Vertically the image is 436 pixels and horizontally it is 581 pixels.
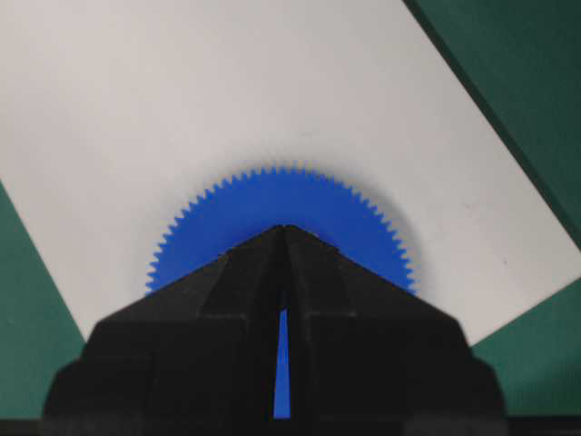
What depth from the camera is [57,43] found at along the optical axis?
31.4 centimetres

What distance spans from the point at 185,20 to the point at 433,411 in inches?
11.40

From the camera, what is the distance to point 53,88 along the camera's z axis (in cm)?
31.1

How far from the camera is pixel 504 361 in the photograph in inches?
11.13

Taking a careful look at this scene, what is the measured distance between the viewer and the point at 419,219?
11.53 inches

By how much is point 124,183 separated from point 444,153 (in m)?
0.162

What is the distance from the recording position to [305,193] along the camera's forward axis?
28.8 centimetres

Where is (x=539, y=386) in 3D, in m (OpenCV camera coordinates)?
(0.121, 0.076, 0.281)

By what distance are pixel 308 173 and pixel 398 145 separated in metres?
0.048

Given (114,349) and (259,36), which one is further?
(259,36)

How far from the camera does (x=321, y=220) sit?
0.287m

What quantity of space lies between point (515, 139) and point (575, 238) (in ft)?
0.186

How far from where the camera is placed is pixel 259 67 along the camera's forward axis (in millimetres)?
310

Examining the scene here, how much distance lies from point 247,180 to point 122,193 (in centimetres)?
6.5

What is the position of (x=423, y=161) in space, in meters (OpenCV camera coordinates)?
(0.069, -0.033, 0.298)

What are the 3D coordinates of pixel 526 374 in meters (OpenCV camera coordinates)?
(0.114, 0.071, 0.282)

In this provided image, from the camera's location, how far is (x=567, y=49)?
0.977ft

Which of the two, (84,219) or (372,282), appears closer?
(372,282)

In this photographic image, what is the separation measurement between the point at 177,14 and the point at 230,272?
246mm

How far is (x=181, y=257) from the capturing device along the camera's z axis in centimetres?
28.2

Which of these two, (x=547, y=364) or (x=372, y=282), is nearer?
(x=372, y=282)
